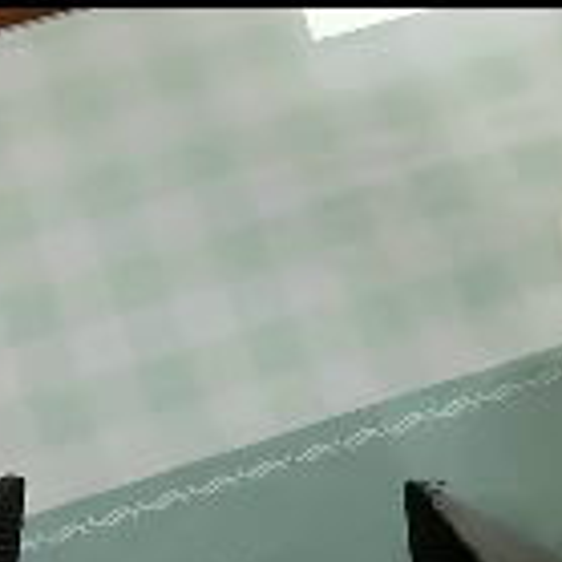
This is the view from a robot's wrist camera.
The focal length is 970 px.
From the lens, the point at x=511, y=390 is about 67 cm away.
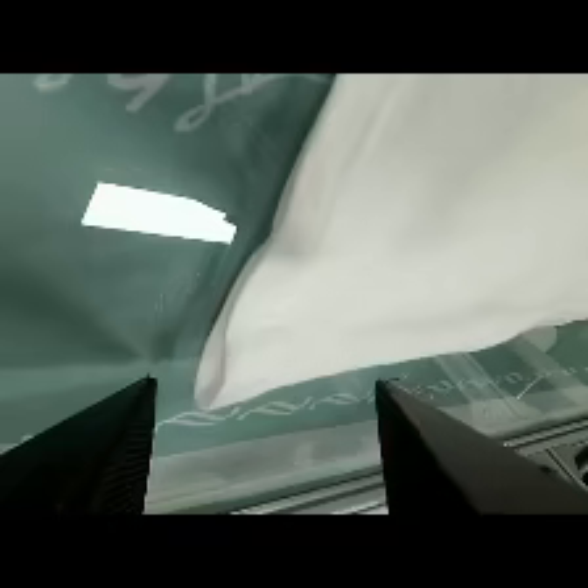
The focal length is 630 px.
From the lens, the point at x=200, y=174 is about 14 cm away.
